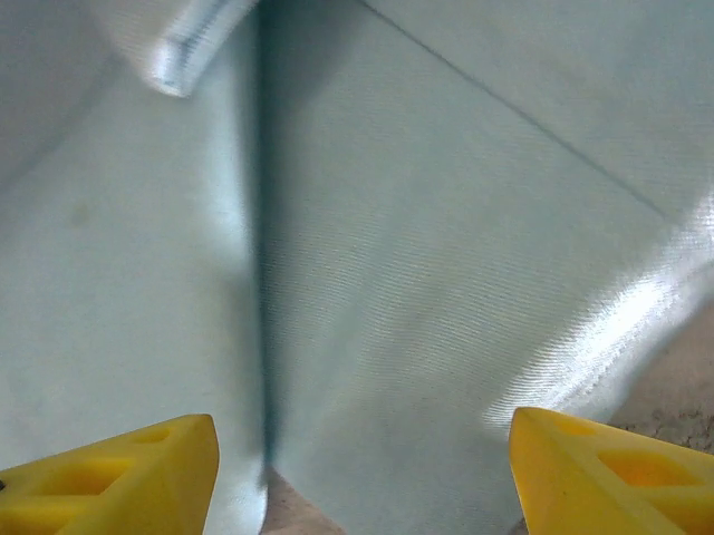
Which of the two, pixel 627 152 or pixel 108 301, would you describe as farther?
pixel 108 301

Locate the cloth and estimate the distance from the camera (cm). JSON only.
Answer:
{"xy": [446, 280], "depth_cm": 15.0}

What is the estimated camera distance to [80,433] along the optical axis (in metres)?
0.223

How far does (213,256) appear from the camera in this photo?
171mm

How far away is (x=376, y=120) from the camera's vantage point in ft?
0.461

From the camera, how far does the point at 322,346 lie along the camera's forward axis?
171 mm

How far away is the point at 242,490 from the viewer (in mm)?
202

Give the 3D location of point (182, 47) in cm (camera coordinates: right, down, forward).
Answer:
(-5.3, -6.7, 13.1)

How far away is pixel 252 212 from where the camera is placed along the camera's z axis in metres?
0.161

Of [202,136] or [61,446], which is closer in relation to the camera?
[202,136]

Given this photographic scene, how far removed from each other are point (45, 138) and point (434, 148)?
157 millimetres

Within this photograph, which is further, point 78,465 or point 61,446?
point 61,446

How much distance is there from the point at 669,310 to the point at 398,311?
8.6 centimetres

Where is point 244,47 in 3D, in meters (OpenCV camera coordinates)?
(-0.038, -0.073, 0.143)

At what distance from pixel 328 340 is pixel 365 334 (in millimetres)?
15

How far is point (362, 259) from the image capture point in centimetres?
15.6

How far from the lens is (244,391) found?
0.612ft

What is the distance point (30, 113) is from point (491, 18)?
0.582 ft
